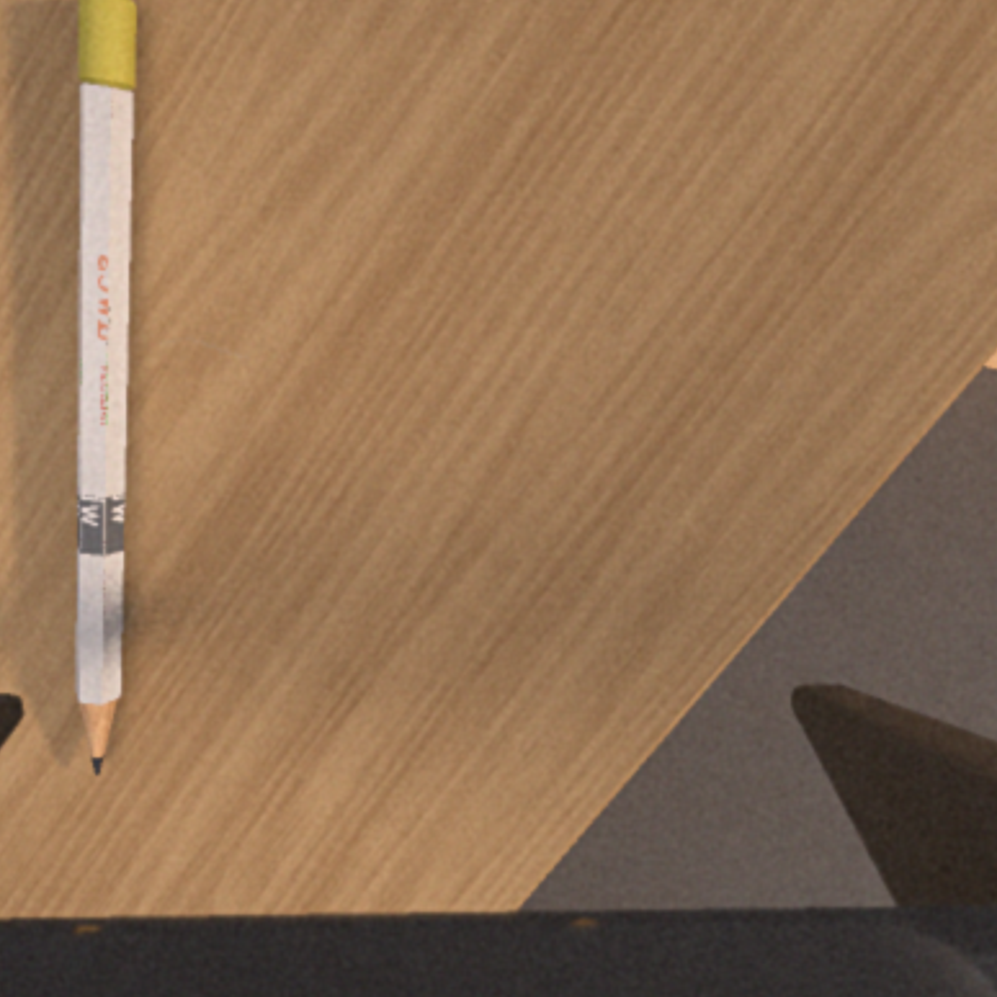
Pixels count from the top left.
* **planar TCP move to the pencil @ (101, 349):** Left 5 cm, up 4 cm.
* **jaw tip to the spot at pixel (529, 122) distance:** 10 cm.
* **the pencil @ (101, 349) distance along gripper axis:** 4 cm.
